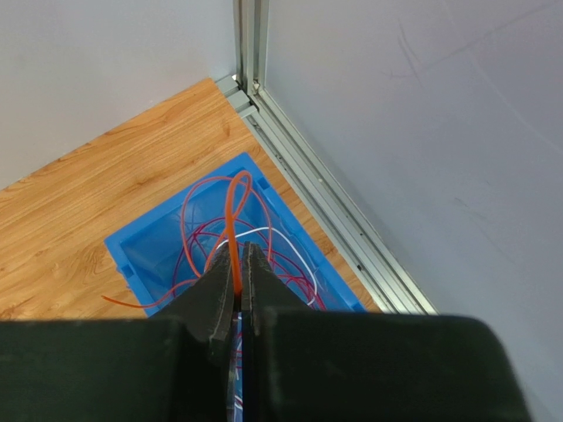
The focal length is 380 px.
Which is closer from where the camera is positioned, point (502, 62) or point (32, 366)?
point (32, 366)

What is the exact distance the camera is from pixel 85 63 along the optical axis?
36.4 centimetres

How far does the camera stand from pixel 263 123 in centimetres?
51.9

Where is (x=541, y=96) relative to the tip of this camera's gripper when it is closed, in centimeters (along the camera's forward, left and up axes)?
(7.9, -16.2, 8.1)

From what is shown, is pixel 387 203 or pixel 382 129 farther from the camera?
pixel 387 203

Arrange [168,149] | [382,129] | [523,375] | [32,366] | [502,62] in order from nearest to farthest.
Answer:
[32,366] < [502,62] < [382,129] < [523,375] < [168,149]

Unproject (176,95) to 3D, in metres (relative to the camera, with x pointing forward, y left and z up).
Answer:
(0.494, 0.141, 0.155)

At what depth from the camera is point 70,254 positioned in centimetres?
41.5

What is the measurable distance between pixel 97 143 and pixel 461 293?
1.504 ft

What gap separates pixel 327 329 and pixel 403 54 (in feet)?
0.995

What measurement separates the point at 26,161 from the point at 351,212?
40.9 centimetres

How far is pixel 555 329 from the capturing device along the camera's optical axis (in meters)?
0.324

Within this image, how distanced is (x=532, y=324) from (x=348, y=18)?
30.2 cm

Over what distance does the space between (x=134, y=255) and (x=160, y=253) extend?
52 millimetres

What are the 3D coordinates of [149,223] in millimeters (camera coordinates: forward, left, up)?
(324, 117, -11)

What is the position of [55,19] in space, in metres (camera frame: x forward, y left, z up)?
(0.307, 0.197, 0.168)

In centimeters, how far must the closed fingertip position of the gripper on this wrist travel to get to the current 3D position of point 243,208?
25.6

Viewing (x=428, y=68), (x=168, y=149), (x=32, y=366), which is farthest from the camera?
(x=168, y=149)

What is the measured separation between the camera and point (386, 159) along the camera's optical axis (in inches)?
15.46

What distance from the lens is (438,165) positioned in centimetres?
33.2

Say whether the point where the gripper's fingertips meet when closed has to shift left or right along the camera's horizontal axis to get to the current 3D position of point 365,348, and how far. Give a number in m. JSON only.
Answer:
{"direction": "right", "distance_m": 0.025}

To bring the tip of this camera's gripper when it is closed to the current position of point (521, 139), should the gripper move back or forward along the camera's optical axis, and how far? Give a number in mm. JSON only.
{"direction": "forward", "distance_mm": 105}

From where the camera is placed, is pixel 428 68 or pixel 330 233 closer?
pixel 428 68

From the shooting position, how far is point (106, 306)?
40.2cm

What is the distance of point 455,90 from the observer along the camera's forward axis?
0.900 ft

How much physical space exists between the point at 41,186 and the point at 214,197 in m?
0.247

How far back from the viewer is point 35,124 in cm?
38.6
